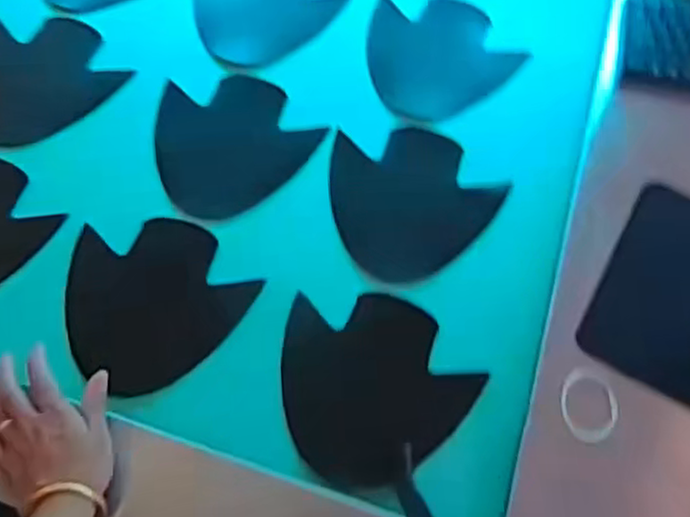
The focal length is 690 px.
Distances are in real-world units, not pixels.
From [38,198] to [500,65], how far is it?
558mm

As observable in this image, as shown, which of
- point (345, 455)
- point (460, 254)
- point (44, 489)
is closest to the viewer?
point (44, 489)

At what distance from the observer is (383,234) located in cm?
75.7

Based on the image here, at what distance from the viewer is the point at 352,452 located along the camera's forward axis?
0.673 metres

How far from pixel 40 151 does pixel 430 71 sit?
470 mm

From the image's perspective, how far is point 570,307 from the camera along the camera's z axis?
700mm

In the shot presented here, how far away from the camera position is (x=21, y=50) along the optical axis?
2.795 ft

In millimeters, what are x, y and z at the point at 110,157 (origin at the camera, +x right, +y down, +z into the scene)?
(-270, -117, 793)

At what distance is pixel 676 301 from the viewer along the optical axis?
0.732 meters

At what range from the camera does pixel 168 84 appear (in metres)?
0.821

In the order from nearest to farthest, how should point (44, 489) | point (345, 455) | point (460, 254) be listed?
point (44, 489) < point (345, 455) < point (460, 254)

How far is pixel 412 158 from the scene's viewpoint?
0.793 metres

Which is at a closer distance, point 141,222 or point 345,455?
point 345,455

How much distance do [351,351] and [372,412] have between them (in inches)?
2.43

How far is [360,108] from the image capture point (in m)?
0.816

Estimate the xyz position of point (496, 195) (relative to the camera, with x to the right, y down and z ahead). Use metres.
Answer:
(0.169, -0.070, 0.765)

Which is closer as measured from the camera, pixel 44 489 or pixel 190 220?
pixel 44 489

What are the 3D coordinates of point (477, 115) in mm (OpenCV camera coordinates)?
(156, -169, 801)

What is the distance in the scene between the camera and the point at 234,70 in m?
0.831

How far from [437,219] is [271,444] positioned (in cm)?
28.9

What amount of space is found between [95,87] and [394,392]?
0.505 meters

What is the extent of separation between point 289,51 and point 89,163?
274mm

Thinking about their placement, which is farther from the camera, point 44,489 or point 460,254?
point 460,254
